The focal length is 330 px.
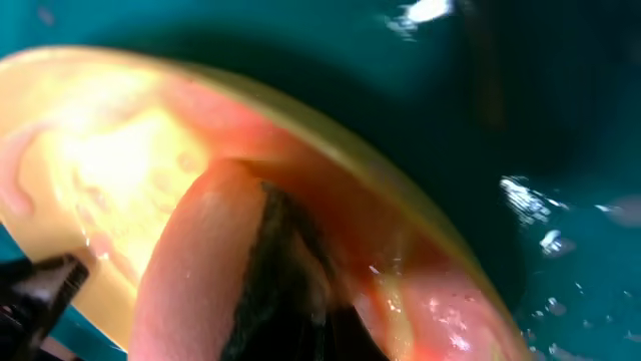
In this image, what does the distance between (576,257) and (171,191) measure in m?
0.109

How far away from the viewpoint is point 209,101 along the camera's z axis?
3.10 inches

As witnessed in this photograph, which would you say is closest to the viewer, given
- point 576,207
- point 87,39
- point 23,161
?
point 576,207

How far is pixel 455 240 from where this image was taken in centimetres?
7.4

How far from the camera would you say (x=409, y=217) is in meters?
0.073

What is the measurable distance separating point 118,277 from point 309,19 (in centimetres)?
15.4

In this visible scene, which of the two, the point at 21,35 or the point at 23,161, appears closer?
the point at 21,35

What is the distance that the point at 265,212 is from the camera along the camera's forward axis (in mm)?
78

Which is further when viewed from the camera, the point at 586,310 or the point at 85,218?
the point at 85,218

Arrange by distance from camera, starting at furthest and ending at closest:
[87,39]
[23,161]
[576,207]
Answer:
[23,161] > [87,39] > [576,207]

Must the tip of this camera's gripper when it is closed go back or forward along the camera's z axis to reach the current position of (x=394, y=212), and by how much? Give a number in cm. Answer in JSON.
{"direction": "back", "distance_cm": 2.2}

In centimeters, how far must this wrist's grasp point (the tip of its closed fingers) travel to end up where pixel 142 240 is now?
7.8

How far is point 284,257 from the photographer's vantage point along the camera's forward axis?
7.8 centimetres

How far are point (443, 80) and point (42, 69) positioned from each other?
112 mm

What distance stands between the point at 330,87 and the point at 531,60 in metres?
0.037

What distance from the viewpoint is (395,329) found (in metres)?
0.092

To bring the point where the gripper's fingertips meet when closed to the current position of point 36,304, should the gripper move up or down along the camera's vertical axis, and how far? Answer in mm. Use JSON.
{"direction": "down", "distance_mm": 20}

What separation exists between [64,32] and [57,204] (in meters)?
0.077

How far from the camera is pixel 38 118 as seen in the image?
0.356 ft

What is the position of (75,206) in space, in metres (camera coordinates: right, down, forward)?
(-0.100, 0.011, 0.133)

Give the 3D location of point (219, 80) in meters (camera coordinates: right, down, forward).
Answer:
(-0.023, -0.023, 0.075)

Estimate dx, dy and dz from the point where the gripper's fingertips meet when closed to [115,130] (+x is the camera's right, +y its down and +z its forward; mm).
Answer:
(-62, -50, 4)

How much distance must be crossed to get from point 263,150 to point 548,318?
0.082 metres

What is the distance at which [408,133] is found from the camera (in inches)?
2.71

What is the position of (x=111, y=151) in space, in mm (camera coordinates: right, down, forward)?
(-67, -9, 105)

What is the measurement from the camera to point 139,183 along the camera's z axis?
10.9 centimetres

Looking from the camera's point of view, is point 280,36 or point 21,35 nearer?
point 280,36
